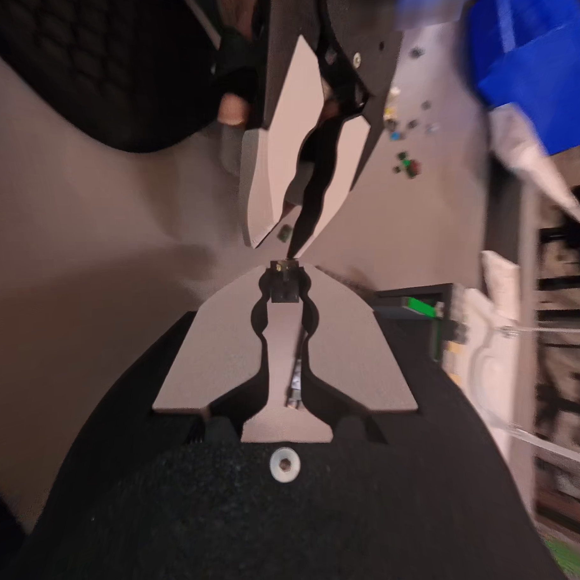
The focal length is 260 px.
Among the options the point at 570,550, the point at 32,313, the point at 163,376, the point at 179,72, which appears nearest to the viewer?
the point at 163,376

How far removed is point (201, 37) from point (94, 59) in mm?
81

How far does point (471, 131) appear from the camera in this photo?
1.412 feet

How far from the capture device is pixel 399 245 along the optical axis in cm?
31.1

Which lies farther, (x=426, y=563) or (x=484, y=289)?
(x=484, y=289)

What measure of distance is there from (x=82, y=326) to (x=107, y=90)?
147 mm

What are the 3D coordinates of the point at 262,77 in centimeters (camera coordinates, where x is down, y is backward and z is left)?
(-8.7, -10.3, 1.2)

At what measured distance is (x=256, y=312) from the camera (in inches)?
3.78

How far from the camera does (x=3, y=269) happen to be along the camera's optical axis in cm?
13.8

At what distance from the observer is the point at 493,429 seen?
1.228ft

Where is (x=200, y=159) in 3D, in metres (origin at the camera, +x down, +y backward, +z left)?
(-0.103, -0.199, 0.071)

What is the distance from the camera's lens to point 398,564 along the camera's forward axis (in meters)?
0.040

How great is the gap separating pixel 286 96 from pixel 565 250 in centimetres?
244.1

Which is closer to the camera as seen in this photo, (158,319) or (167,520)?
(167,520)

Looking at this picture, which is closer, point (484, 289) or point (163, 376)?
point (163, 376)

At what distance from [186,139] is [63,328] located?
0.515ft

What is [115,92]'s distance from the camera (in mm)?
157

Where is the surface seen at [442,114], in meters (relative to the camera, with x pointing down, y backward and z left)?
(-0.267, -0.389, -0.230)

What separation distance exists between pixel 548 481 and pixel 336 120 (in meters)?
3.140

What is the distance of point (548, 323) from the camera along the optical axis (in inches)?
78.13

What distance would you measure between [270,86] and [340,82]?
2.31 inches

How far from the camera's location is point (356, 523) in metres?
0.043

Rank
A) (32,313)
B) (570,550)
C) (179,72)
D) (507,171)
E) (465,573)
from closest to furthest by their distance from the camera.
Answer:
(465,573) → (32,313) → (179,72) → (570,550) → (507,171)
